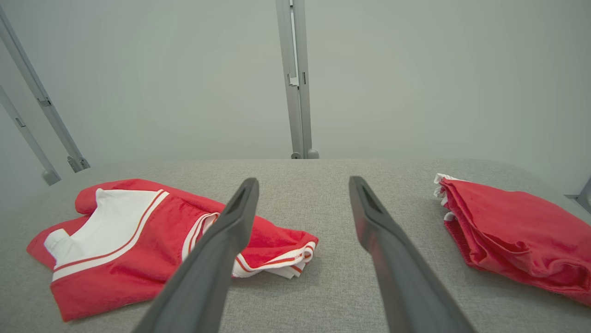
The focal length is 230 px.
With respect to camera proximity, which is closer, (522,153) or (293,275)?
(293,275)

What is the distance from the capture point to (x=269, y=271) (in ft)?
0.84

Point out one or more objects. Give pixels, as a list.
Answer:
- folded garment [517,236]

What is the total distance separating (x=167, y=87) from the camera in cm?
77.0

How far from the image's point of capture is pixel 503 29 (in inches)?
21.79

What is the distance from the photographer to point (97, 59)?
757 millimetres

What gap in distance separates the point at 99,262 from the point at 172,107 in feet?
2.19

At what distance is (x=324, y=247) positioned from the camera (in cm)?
28.1

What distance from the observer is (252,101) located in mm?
747

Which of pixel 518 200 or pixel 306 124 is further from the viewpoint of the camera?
pixel 306 124

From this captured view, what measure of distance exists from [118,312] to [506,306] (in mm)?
388

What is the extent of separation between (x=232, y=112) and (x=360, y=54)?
1.441 feet

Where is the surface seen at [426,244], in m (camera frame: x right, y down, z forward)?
(0.157, 0.094, 0.272)

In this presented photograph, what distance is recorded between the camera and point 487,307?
8.14 inches

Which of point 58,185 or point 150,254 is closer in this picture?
point 150,254

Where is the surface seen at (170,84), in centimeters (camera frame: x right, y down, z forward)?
(-42.6, -27.5, 76.4)

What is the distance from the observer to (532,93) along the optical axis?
0.61 metres

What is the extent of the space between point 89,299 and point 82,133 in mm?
1017
